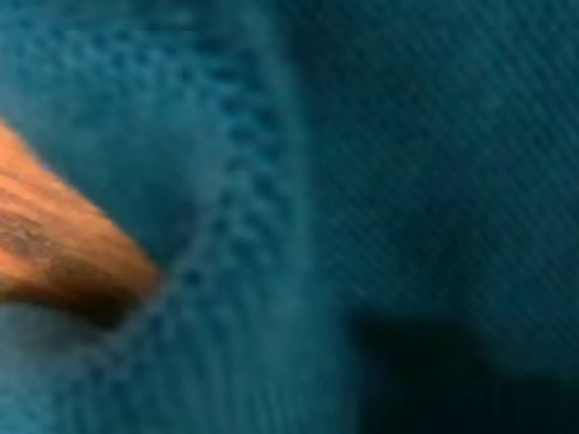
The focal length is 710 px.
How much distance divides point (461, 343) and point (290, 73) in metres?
0.04

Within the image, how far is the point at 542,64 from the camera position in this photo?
6.8 cm

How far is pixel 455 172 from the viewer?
0.236 ft

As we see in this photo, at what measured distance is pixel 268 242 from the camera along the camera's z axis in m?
0.07

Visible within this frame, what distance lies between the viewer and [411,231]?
7.4cm

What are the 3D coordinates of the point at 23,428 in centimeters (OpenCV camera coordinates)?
(-2.4, 1.9, 6.1)

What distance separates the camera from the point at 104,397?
0.06 m

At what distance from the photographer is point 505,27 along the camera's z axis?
0.07 meters

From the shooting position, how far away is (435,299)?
0.08m

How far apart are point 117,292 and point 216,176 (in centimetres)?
2.4

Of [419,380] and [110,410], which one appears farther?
[419,380]

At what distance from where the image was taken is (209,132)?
0.06 metres

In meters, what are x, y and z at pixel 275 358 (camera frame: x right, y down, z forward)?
(-0.001, 0.013, 0.067)

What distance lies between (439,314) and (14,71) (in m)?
0.05

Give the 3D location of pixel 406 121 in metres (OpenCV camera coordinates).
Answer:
(0.010, -0.009, 0.069)

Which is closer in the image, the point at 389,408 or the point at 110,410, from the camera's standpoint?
the point at 110,410

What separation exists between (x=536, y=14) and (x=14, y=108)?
0.05 metres

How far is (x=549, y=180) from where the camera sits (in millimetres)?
73

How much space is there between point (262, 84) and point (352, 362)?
0.03 m
